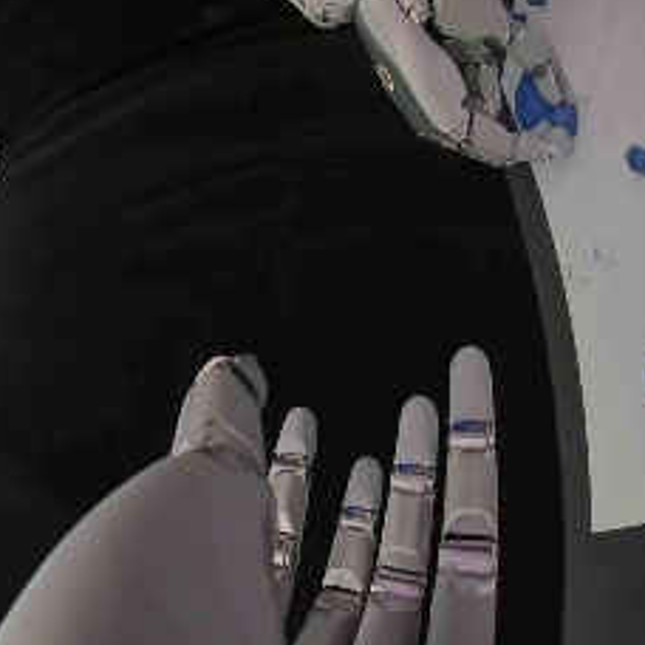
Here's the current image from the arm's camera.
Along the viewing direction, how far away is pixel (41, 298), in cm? Approx. 81.9 centimetres.
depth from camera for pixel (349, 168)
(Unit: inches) Approx. 31.1 inches.
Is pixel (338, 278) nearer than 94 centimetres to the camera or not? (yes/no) Yes.
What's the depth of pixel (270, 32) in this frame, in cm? Approx. 103.6 centimetres.
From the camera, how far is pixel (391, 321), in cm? Approx. 65.1 centimetres.
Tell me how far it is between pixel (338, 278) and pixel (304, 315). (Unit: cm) Approx. 8.0 centimetres.
